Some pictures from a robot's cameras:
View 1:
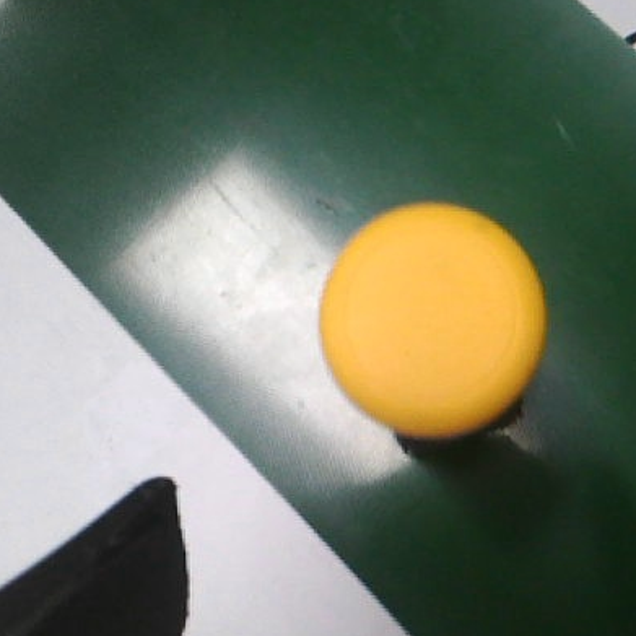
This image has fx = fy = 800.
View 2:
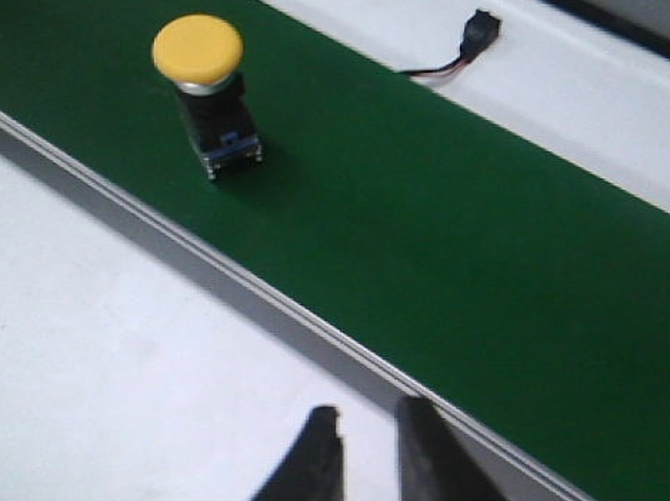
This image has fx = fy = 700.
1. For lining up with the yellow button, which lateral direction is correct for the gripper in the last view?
Left.
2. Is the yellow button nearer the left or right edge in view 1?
Right.
